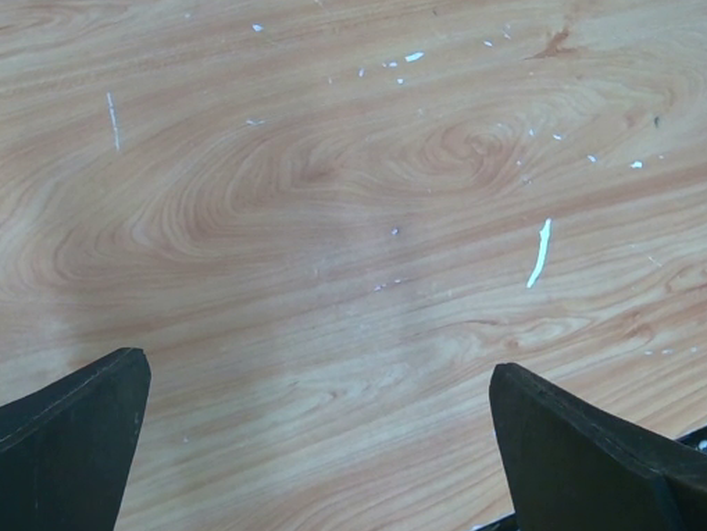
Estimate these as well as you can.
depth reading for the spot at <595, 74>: 0.30 metres
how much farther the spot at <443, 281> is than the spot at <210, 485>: 0.04 metres
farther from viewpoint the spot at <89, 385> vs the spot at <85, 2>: the spot at <85, 2>
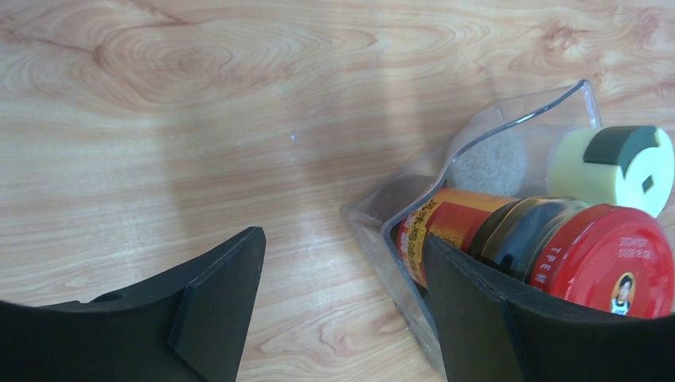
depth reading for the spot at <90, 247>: 0.17 metres
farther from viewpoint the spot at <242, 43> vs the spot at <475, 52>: the spot at <475, 52>
